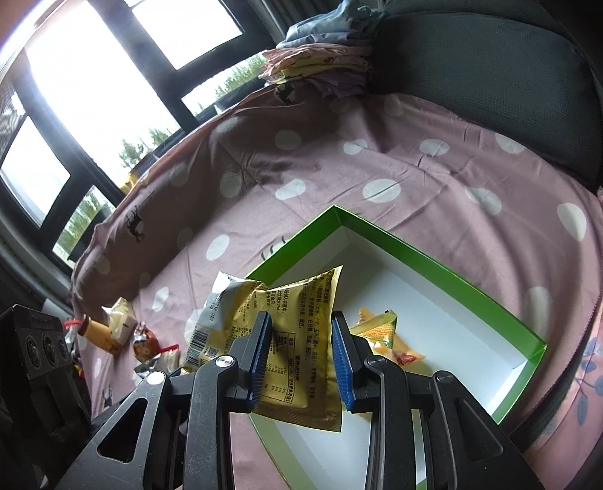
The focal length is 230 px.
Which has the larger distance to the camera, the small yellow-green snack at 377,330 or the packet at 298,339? The small yellow-green snack is the farther one.
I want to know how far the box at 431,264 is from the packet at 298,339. About 0.132 m, straight-line.
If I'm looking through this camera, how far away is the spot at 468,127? About 0.324 m.
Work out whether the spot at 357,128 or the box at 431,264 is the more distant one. The spot at 357,128, I'd say.
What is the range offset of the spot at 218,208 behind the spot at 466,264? Depth difference is 0.345 m.
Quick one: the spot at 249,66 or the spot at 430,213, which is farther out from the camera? The spot at 249,66 is deeper.
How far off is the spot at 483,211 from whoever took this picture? The depth is 0.240 m.
